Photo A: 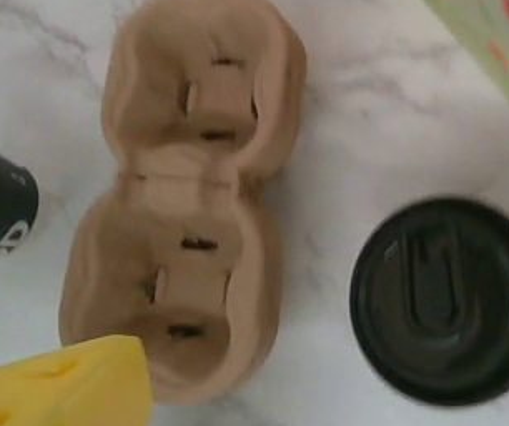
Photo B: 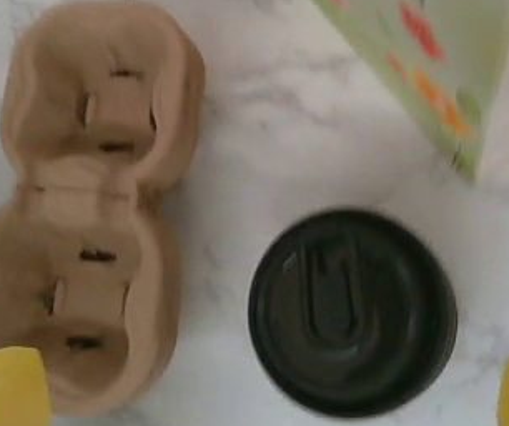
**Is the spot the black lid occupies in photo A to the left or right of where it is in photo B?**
right

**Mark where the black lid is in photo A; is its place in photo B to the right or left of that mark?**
left

